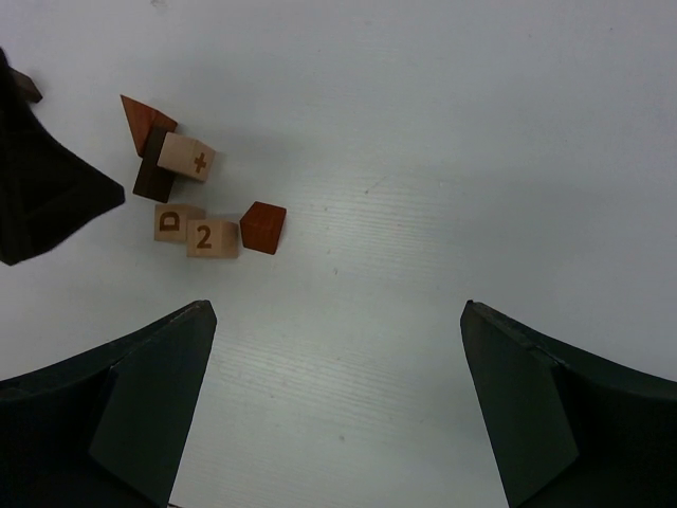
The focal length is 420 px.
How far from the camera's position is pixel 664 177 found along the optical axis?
0.957 ft

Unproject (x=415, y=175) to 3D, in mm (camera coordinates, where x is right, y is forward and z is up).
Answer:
(63, 327, 61)

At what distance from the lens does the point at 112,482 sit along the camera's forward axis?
0.085 metres

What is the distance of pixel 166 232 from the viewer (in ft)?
1.095

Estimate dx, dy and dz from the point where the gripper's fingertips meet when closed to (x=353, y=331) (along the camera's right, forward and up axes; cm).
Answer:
(1.5, 18.0, -4.2)

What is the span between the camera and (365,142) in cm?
33.7

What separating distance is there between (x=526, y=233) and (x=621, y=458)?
0.267 meters

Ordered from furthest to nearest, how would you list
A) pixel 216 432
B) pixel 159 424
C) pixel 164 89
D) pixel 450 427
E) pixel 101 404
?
1. pixel 164 89
2. pixel 216 432
3. pixel 450 427
4. pixel 159 424
5. pixel 101 404

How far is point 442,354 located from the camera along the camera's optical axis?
0.315m

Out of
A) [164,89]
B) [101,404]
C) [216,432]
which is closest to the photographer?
[101,404]

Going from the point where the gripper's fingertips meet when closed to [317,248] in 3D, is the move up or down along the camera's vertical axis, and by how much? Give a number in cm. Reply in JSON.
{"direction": "up", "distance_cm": 2.4}

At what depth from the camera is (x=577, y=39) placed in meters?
0.309

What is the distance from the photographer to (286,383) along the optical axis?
337 millimetres

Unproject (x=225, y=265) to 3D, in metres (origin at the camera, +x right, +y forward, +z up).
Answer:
(-0.092, 0.354, -0.011)

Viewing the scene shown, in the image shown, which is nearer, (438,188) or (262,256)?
(438,188)

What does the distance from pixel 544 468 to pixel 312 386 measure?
0.851ft

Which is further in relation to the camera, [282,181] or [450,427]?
[282,181]

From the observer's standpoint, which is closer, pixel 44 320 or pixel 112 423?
pixel 112 423

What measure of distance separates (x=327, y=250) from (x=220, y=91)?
0.171 m

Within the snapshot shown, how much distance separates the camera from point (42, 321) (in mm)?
387

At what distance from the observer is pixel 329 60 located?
1.138 feet

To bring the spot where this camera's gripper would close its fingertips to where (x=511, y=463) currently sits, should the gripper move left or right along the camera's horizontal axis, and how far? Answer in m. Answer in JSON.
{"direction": "right", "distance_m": 0.045}

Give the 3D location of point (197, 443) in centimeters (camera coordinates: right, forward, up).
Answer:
(-11.6, 35.0, -16.2)

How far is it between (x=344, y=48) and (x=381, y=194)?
0.419ft

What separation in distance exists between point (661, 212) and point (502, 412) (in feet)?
0.881

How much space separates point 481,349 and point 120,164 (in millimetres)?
368

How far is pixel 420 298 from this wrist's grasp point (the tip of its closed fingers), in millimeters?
184
